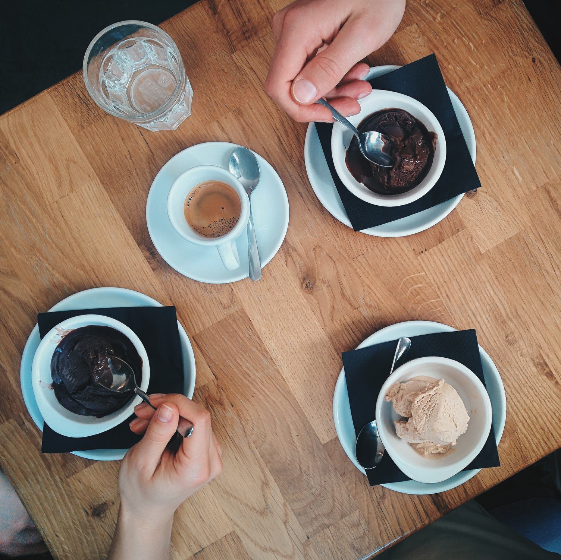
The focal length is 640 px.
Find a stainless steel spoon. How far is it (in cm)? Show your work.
Location: (249, 183)
Opposite edges: (241, 146), (256, 280)
Size in the image = √((256 − 241)² + (280 − 146)²) = 135 px
Real size ≈ 11.3 cm
Depth = focal length × real size / size in the image = 640 × 11.3 / 135 = 53.6 cm
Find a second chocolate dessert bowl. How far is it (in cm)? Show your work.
Location: (86, 375)
Opposite edges: (62, 434), (109, 318)
Size in the image = √((109 − 62)² + (434 − 318)²) = 125 px
Real size ≈ 10.0 cm
Depth = focal length × real size / size in the image = 640 × 10.0 / 125 = 51.2 cm
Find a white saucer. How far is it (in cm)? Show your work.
Location: (347, 416)
Opposite edges: (333, 416), (503, 393)
Size in the image = √((503 − 333)² + (416 − 393)²) = 172 px
Real size ≈ 14.2 cm
Depth = focal length × real size / size in the image = 640 × 14.2 / 172 = 52.8 cm
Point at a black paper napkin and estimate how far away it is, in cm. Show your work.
Location: (457, 148)
Opposite edges: (379, 224), (435, 56)
Size in the image = √((435 − 379)² + (224 − 56)²) = 177 px
Real size ≈ 14.7 cm
Depth = focal length × real size / size in the image = 640 × 14.7 / 177 = 53.2 cm
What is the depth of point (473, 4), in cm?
54.0
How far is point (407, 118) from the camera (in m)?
0.519
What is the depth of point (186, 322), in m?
0.551
